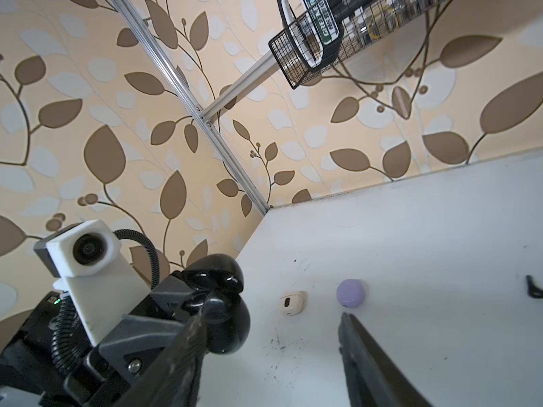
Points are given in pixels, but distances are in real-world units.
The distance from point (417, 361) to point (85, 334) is thirty-seven centimetres.
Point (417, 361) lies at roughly thirty centimetres from the camera.
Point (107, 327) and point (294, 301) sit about thirty-five centimetres from each other.
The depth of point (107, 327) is eighteen centimetres.
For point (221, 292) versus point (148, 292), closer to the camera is point (221, 292).
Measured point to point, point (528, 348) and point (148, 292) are forty centimetres apart.
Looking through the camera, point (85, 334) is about nineteen centimetres away.
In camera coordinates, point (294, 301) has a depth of forty-seven centimetres.
